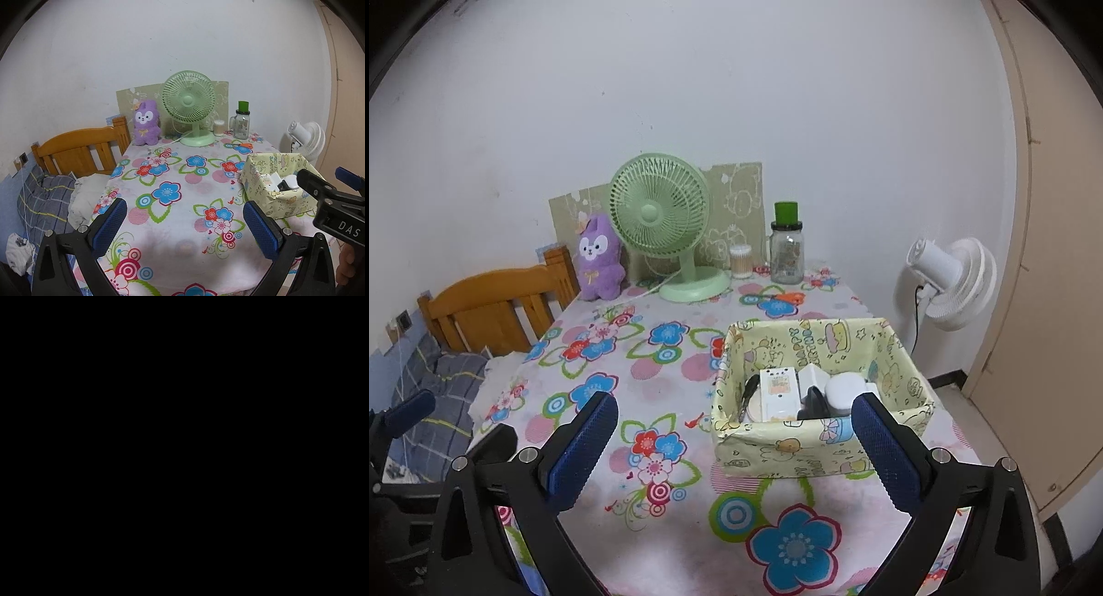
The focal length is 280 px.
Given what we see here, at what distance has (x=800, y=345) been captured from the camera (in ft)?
1.099

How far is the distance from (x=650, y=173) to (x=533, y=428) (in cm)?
46.7

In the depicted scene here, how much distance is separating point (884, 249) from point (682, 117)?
0.679 m

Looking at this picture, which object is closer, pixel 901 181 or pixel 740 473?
pixel 740 473

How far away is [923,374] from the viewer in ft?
3.601

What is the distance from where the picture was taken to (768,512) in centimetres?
22.0

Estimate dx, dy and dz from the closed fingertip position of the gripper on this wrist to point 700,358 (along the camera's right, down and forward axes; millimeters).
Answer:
(-54, 33, 313)

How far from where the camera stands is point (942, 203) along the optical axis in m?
0.680

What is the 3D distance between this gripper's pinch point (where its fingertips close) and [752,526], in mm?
180

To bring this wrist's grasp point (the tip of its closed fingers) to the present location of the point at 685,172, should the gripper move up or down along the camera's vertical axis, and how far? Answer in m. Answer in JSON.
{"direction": "up", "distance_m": 0.288}

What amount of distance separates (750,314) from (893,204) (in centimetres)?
56.6

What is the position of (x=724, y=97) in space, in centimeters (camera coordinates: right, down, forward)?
(-2.3, -53.5, 54.5)

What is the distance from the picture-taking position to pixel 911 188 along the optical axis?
663mm

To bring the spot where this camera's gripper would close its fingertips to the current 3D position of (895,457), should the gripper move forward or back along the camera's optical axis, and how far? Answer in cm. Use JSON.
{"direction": "back", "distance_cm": 6.0}

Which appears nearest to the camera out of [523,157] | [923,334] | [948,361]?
[523,157]

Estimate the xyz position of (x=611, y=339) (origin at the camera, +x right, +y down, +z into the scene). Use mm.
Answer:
(-236, 50, 507)

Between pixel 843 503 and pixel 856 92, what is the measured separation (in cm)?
87.2

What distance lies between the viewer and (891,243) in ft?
2.456

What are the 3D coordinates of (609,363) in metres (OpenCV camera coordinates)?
(-0.212, 0.084, 0.445)

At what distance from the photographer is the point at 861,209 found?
0.701 metres

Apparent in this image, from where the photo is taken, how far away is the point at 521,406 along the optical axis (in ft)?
1.150

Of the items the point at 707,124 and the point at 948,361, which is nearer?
the point at 707,124

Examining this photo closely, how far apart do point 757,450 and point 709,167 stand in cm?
64.4

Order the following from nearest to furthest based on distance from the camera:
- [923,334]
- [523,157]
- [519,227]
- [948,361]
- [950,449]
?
[950,449]
[523,157]
[519,227]
[923,334]
[948,361]

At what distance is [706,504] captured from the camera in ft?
0.763

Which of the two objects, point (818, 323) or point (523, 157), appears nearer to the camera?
point (818, 323)

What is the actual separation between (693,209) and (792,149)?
346 mm
